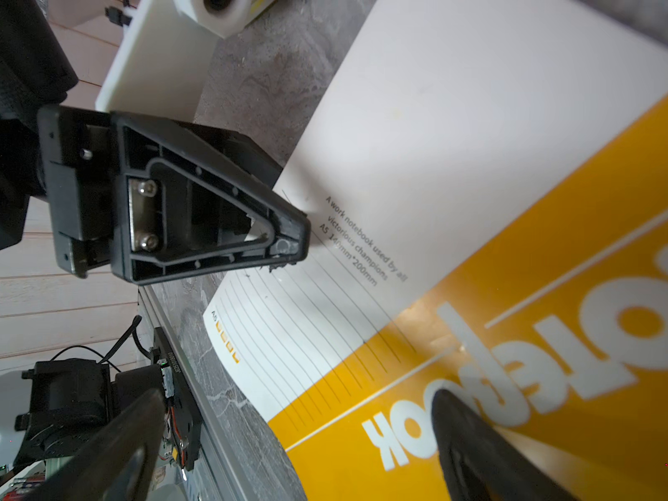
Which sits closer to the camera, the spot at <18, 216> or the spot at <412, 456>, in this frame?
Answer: spot at <412, 456>
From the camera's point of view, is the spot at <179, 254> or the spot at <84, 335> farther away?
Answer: spot at <84, 335>
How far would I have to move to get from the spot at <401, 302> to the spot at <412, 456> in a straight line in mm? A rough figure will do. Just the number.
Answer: 55
